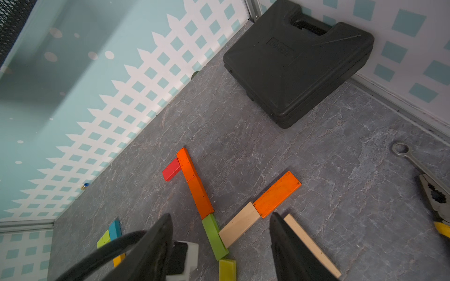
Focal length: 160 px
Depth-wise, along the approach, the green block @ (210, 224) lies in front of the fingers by 0.15 meters.
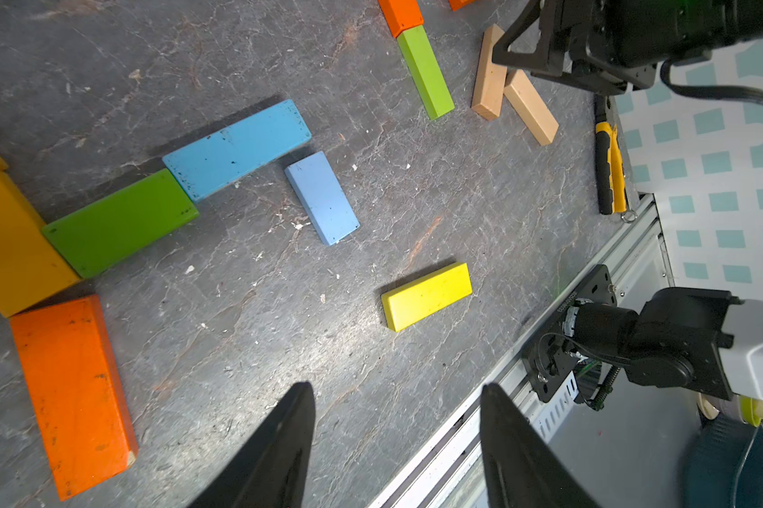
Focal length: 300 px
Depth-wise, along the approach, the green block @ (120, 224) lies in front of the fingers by 0.08 meters.
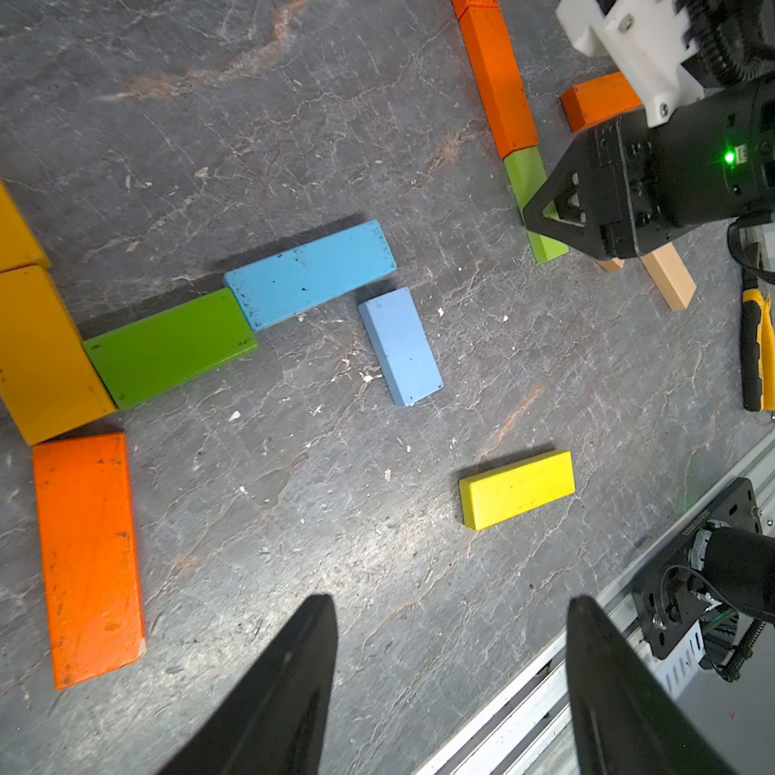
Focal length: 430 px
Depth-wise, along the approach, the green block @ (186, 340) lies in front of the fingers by 0.12 meters.
